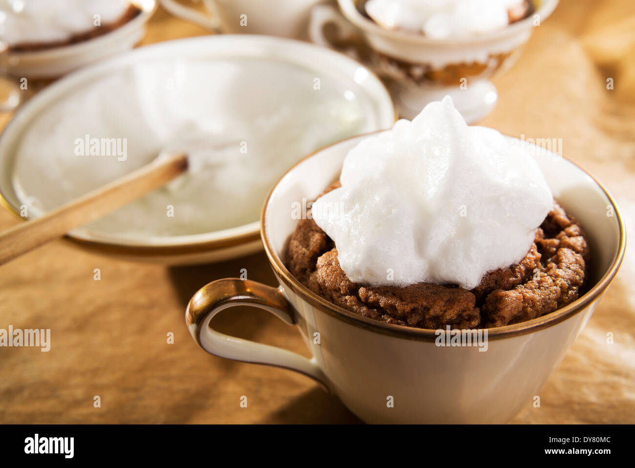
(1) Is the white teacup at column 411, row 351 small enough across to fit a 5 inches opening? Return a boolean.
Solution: True
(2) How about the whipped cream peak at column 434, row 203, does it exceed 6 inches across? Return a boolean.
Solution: False
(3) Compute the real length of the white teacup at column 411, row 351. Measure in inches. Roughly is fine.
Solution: 4
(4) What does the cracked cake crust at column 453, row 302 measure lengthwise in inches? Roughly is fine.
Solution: 3
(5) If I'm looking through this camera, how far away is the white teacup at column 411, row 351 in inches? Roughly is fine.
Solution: 8
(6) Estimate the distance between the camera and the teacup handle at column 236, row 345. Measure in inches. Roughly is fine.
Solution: 9
